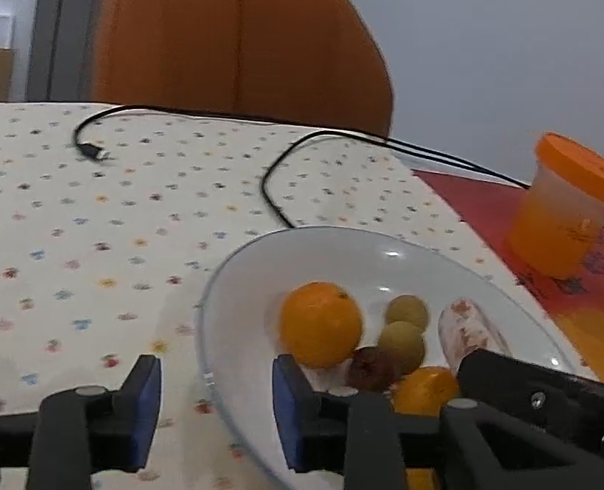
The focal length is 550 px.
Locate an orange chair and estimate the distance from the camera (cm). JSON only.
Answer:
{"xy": [239, 34], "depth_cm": 65.4}

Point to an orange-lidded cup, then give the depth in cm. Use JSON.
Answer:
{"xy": [571, 211], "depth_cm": 42.8}

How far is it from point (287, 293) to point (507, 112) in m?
0.94

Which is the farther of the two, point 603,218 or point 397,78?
point 397,78

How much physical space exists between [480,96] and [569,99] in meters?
0.24

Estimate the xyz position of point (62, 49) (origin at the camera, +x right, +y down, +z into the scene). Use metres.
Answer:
(-0.687, -0.578, 1.423)

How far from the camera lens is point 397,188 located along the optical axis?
1.638ft

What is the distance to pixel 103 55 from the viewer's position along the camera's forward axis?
0.48 m

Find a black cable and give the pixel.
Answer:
(265, 184)

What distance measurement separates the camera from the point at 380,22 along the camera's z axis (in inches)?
55.68

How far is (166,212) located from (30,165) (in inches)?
4.18

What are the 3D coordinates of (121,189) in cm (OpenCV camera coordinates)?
(-11.9, -3.7, 35.1)

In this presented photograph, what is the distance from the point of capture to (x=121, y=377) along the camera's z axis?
222 millimetres

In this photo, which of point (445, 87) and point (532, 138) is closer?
point (532, 138)

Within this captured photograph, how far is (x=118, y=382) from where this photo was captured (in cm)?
21.9

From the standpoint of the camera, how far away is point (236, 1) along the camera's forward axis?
25.13 inches

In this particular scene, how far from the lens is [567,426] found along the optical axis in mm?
132

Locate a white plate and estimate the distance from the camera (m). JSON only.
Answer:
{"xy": [225, 277], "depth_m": 0.248}

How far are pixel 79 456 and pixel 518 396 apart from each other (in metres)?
0.12

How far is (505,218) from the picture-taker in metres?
0.53

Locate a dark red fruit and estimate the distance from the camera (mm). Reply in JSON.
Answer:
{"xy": [373, 367], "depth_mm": 250}
